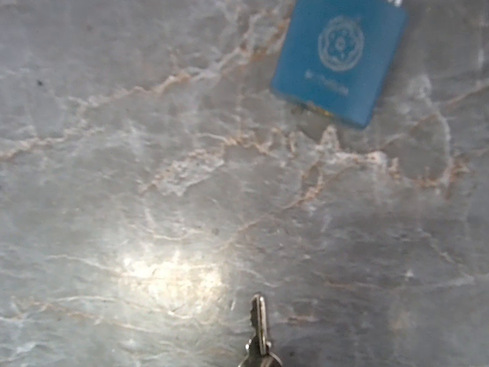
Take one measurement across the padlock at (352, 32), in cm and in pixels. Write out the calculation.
Physical size ≈ 2.4 cm
Edges: (292, 14), (397, 46)
Apparent size = √((397 - 292)² + (46 - 14)²) = 110 px
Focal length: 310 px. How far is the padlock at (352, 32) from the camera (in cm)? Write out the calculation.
Distance = focal length × physical size / apparent size = 310 × 2.4 / 110 = 6.8 cm
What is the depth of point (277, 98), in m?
0.08
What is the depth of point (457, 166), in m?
0.08
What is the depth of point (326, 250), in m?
0.09
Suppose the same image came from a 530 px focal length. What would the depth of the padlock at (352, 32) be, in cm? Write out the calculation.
Distance = focal length × physical size / apparent size = 530 × 2.4 / 110 = 11.6 cm
